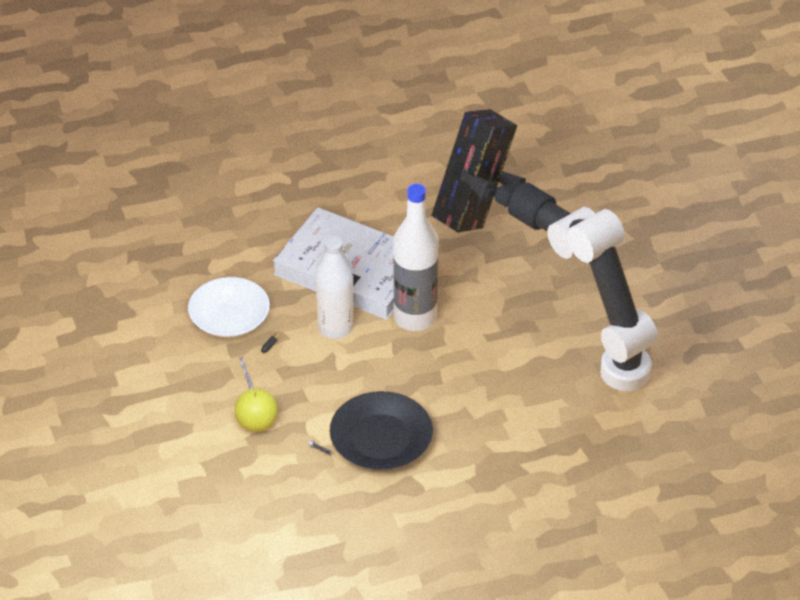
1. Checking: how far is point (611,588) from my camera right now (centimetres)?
352 centimeters
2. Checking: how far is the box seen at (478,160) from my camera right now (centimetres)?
389 centimeters
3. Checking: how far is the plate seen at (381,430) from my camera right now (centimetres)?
375 centimeters
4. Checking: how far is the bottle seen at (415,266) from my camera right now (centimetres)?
380 centimeters
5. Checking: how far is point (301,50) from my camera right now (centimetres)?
445 centimeters
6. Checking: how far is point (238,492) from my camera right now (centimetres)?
366 centimeters
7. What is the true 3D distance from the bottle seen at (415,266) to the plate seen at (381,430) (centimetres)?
29 centimeters
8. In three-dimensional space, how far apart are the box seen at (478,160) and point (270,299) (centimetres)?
44 centimeters
